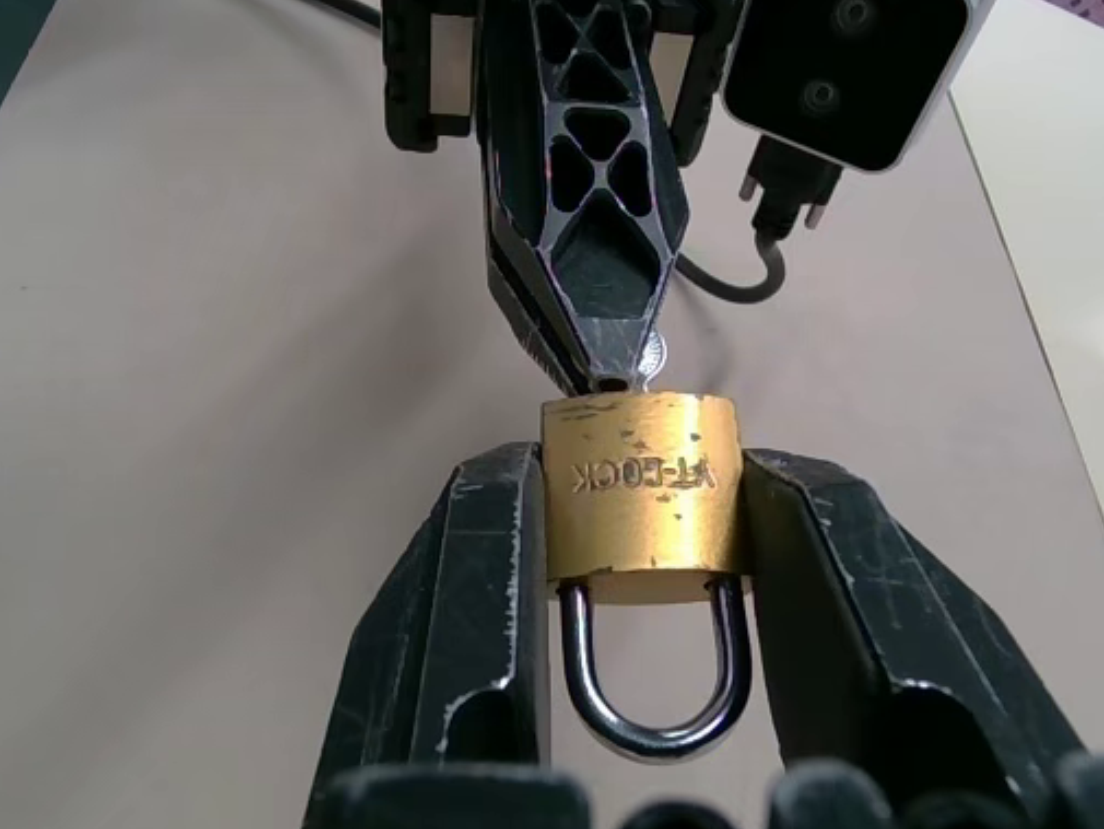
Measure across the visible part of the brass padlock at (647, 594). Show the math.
Physical span ≈ 4.0 cm
Edges: (639, 395), (655, 760)
Span in pixels = √((655 − 639)² + (760 − 395)²) = 365 px
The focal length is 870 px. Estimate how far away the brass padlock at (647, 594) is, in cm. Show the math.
Distance from the camera = focal length × physical span / span in pixels = 870 × 4.0 / 365 = 9.5 cm
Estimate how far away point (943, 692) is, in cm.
6.2
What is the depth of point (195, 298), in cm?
23.7
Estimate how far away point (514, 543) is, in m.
0.08
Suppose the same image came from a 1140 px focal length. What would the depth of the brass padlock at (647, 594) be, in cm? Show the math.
Distance from the camera = focal length × physical span / span in pixels = 1140 × 4.0 / 365 = 12.5 cm
